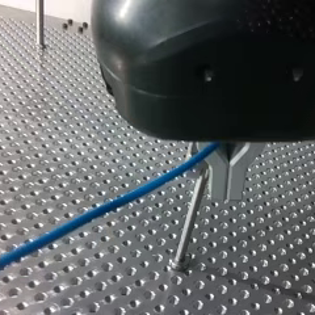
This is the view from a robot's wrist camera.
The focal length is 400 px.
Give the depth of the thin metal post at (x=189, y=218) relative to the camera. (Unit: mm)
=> 321mm or so.
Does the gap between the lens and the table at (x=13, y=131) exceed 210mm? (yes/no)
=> Yes.
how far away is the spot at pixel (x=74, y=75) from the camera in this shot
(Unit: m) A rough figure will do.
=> Approximately 0.63m.
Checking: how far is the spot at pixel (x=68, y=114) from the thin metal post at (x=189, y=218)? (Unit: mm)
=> They're about 279mm apart.
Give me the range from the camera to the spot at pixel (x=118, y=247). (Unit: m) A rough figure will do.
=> It's 0.36m away.
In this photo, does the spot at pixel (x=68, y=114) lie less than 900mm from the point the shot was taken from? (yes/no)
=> Yes.
